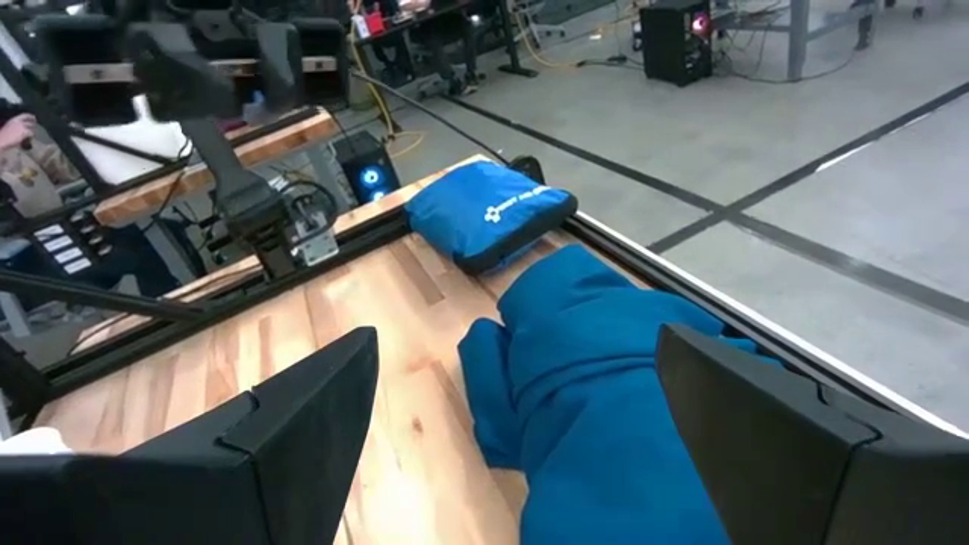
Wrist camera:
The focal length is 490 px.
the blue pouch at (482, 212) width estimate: 151 millimeters
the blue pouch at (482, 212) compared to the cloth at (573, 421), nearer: the cloth
